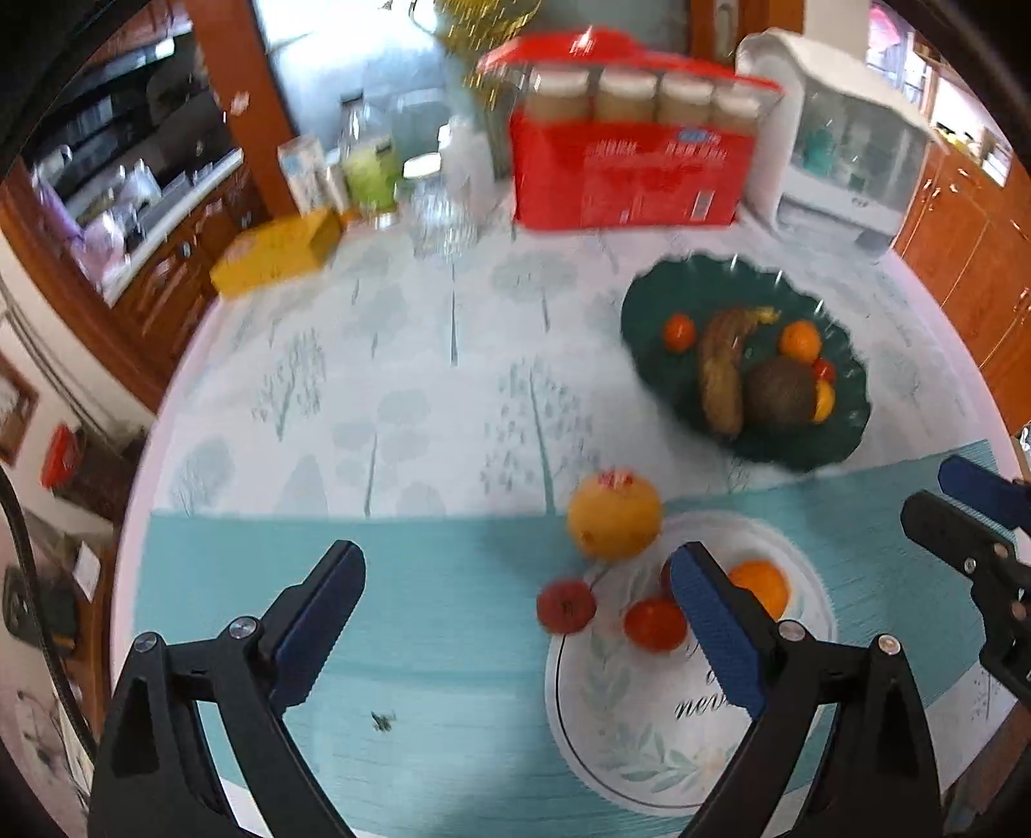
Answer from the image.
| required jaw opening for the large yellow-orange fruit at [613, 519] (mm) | 53 |
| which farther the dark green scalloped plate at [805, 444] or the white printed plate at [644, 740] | dark green scalloped plate |
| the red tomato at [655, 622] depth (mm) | 190 |
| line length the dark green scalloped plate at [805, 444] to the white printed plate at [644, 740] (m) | 0.24 |
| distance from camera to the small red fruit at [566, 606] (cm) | 20 |
